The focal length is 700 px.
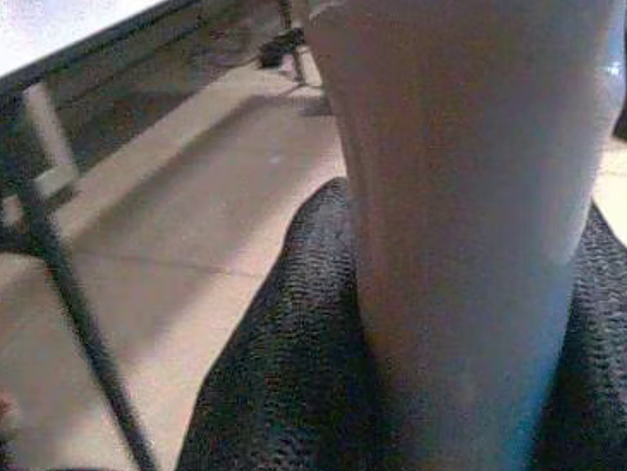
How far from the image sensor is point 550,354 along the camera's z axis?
6.1 centimetres

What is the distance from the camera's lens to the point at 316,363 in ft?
0.20

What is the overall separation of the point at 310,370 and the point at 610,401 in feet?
0.08

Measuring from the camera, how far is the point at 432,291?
0.187 ft

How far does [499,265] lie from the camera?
2.17 inches

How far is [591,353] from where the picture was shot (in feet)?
0.20

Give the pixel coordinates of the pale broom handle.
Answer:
(478, 97)

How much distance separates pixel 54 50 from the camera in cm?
77.3

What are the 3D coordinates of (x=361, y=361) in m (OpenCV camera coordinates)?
(0.004, 0.011, 0.064)

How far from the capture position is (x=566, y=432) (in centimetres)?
6.2

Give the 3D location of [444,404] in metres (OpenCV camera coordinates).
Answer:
(0.012, 0.015, 0.063)

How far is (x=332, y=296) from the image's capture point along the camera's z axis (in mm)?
68

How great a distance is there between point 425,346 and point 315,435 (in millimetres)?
11

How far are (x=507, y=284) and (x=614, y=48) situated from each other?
2.2 centimetres
